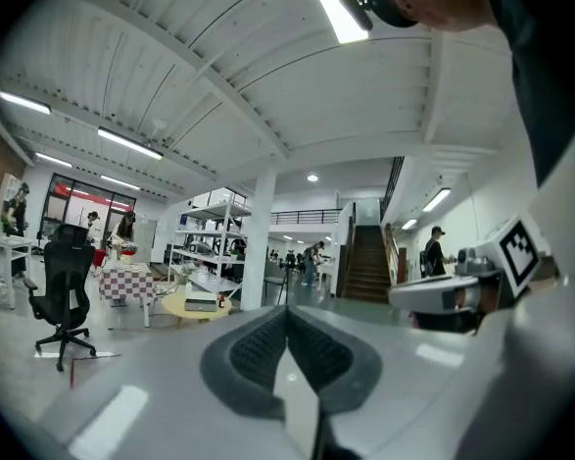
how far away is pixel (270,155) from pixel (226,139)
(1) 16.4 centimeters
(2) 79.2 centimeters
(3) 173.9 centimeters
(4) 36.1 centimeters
(2)
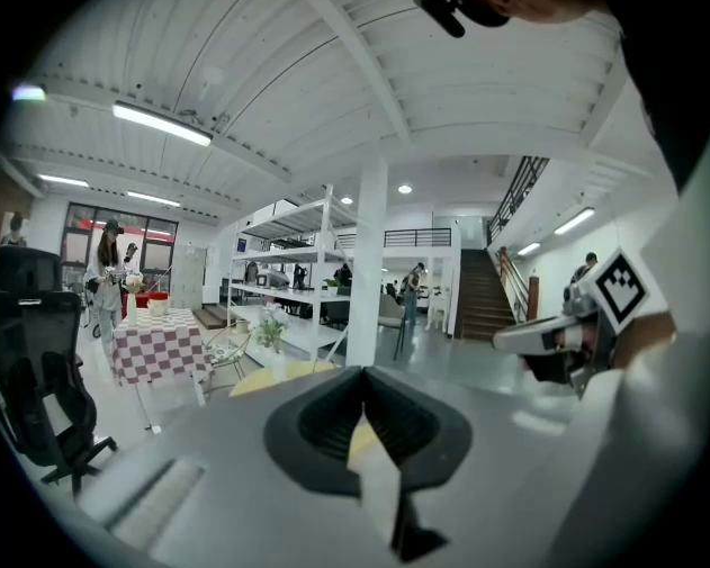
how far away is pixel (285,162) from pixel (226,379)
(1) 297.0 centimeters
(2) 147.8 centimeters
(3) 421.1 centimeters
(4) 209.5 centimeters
(1)
